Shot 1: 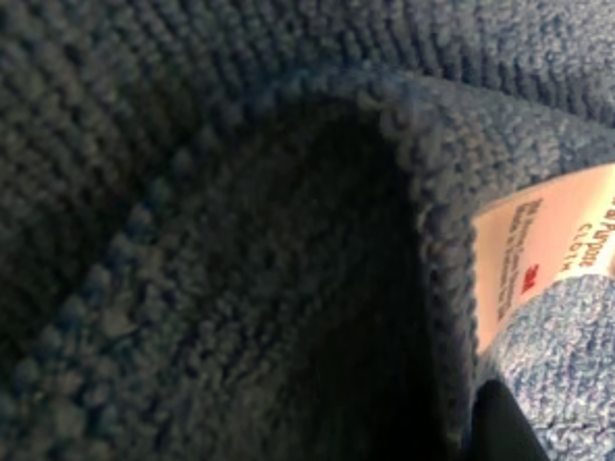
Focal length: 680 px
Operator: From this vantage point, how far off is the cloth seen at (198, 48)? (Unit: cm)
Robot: 6.3 cm
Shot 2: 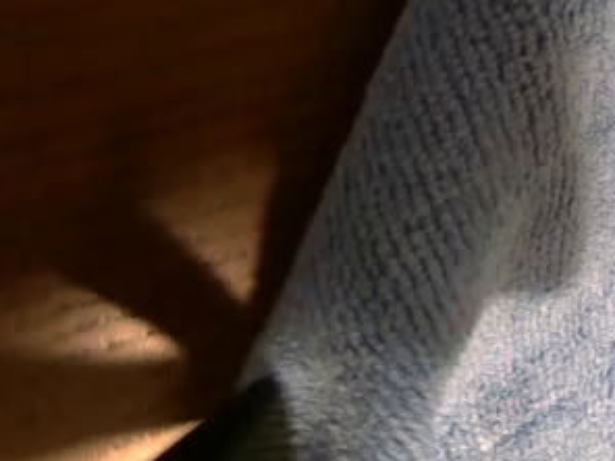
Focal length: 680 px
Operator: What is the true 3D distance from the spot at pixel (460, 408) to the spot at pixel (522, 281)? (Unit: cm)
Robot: 2.5 cm
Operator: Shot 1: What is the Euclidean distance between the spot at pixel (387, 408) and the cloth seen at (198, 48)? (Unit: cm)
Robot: 4.8 cm
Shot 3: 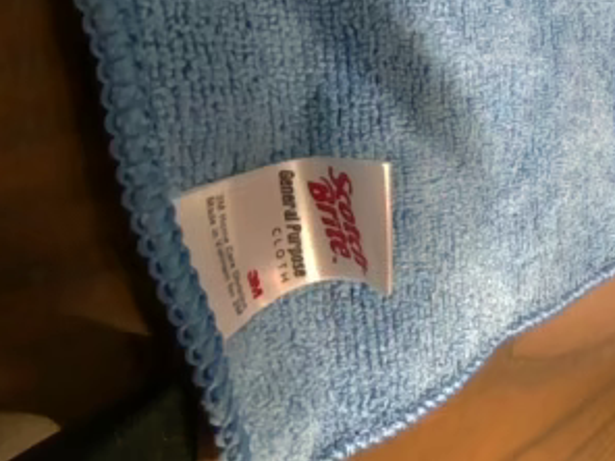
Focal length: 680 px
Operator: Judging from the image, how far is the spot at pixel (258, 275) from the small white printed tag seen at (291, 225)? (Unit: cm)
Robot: 0.9 cm
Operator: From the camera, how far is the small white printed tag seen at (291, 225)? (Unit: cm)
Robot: 10.7 cm
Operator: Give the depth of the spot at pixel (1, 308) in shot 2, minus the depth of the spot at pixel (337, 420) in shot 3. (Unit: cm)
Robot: -3.3 cm
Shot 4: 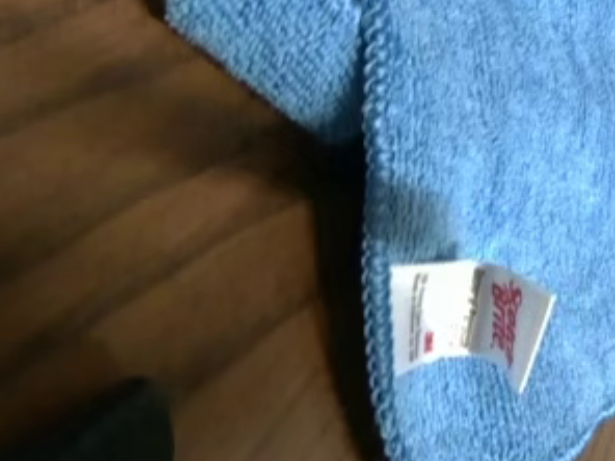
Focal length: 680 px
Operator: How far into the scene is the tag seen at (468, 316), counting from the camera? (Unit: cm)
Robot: 13.5 cm
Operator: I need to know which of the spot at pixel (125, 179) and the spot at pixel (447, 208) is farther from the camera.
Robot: the spot at pixel (447, 208)
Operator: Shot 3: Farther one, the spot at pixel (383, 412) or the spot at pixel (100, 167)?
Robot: the spot at pixel (383, 412)
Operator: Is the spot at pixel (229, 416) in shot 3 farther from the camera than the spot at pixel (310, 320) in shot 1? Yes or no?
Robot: yes
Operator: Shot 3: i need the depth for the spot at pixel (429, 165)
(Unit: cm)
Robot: 12.3 cm
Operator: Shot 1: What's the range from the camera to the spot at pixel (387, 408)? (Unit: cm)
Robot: 8.4 cm
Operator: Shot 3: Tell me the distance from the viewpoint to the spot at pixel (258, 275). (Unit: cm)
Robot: 10.4 cm
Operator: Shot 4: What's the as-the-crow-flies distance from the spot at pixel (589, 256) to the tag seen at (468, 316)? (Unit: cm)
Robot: 6.2 cm
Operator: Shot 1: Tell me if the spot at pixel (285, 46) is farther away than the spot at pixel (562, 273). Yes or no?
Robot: no
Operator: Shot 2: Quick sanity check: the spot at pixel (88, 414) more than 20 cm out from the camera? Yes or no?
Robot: no
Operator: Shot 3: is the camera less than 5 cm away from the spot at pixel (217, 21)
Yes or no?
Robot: no
